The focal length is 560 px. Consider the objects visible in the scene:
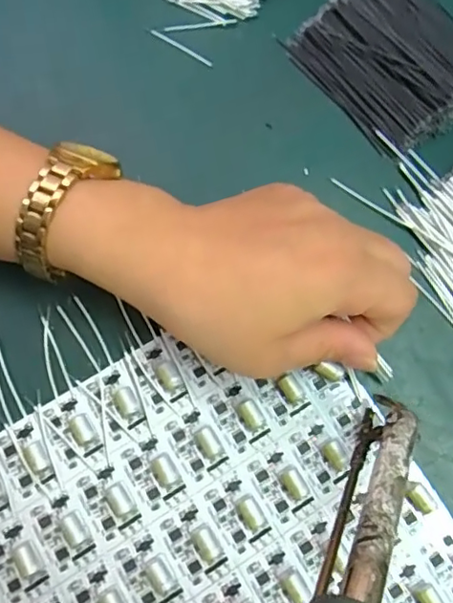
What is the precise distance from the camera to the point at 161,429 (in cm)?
25.4

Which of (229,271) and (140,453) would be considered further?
(140,453)

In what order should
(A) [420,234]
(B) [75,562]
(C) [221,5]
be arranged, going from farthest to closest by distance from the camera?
(C) [221,5] → (A) [420,234] → (B) [75,562]

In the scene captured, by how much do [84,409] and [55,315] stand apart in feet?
0.154

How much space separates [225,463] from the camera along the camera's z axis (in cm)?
24.9

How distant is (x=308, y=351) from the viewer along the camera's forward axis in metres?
0.226

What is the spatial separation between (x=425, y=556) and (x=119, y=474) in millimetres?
137

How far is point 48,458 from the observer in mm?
246

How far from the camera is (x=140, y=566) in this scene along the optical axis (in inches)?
9.41

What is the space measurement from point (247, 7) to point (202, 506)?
0.261 meters

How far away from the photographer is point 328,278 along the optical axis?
211 mm

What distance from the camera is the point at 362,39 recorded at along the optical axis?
28.8cm

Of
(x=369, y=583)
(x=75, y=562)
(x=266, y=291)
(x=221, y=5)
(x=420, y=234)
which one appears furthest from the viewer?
(x=221, y=5)

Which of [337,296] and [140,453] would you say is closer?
[337,296]

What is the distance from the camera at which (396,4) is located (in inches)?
11.91

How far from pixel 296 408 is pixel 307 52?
7.48 inches

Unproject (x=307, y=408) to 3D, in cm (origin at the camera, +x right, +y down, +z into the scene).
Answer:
(3.7, 4.9, 25.5)

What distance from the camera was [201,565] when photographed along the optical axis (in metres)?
0.238

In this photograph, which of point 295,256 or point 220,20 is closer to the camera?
point 295,256

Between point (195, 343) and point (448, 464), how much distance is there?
13.1 cm

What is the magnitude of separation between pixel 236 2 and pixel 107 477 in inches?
10.10

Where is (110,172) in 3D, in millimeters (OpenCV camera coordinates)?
(-48, -54, 233)

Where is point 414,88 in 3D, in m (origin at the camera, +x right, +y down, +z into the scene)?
(0.096, -0.109, 0.281)
